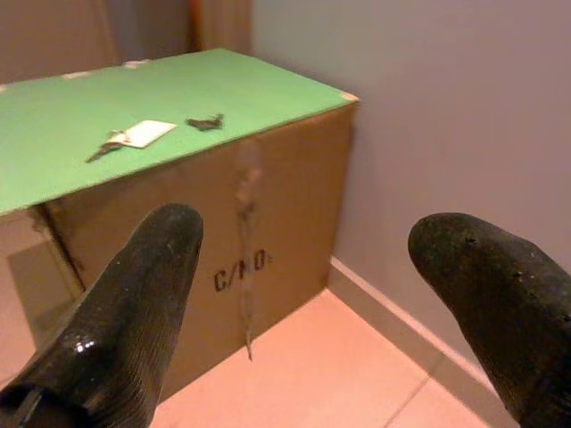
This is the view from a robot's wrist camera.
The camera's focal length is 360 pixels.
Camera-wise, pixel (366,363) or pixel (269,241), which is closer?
pixel (269,241)
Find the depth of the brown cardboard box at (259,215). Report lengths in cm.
58.1
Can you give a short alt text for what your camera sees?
Two dark gripper fingers in front of a cardboard box with a green top that holds a few small items.
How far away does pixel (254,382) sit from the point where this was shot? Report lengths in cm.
72.5
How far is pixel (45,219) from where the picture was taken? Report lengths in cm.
37.3
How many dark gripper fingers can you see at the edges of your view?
There are two dark gripper fingers.
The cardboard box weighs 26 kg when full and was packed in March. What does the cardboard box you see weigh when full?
26 kg
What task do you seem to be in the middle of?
Approaching small items on a tabletop
